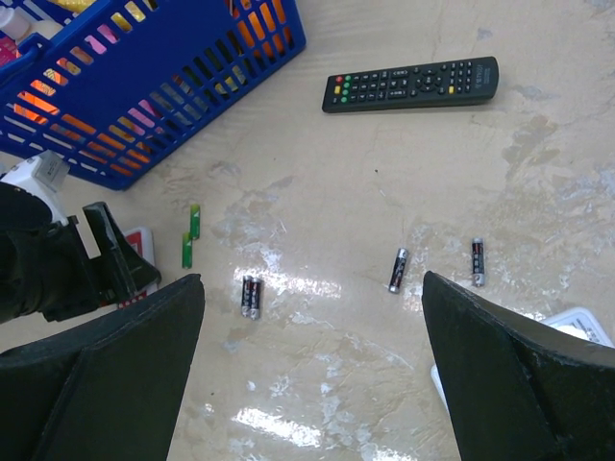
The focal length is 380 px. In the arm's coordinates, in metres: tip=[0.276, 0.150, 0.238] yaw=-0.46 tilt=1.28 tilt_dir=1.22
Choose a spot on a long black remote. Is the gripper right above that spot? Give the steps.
Long black remote: at (466, 82)
Going straight down, the gripper lands at: (398, 342)
Offset right in the image: about 0.092 m
Offset up in the image: about 0.245 m
Image right, in the arm's axes = (cos(yaw), sin(yaw)) = (cos(-0.46), sin(-0.46)) = (0.896, -0.444)
Image up, in the arm's axes = (-sin(yaw), cos(yaw)) = (0.444, 0.896)
Move = offset right * image right + offset up * image up = 0.092 * (0.896, -0.444) + 0.245 * (0.444, 0.896) = (0.191, 0.179) m
Target = tip + move = (0.276, 0.150) + (0.191, 0.179) = (0.467, 0.329) m
Length of the move = sqrt(0.191^2 + 0.179^2) = 0.262 m
Lined up (within 0.02 m)? 0.262 >= 0.02, so no
